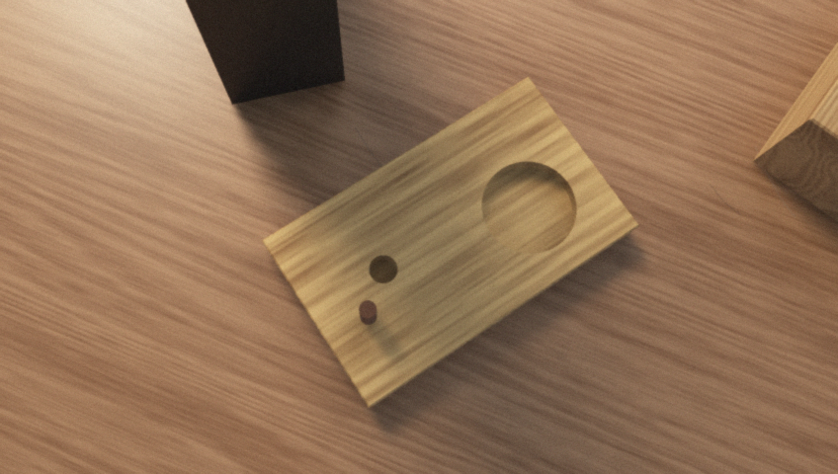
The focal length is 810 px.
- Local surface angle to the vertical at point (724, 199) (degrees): 90°
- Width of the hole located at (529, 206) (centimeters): 3.6 cm
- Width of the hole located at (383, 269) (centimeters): 1.1 cm
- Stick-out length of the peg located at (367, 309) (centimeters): 1.7 cm
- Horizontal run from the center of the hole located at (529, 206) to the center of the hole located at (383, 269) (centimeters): 6.0 cm
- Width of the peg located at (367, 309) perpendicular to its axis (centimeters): 0.6 cm
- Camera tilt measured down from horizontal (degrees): 76°
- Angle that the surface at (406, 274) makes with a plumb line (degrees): 90°
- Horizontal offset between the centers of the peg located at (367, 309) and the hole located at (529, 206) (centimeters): 7.3 cm
